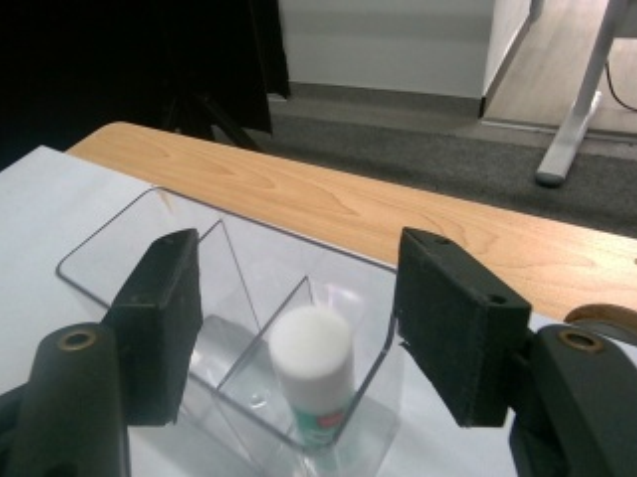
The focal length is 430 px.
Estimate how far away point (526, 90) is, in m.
1.489
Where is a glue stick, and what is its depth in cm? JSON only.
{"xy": [311, 332], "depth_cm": 13.7}
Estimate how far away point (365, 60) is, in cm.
150.8
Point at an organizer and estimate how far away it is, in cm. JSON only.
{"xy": [271, 273], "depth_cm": 21.3}
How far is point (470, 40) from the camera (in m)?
1.284
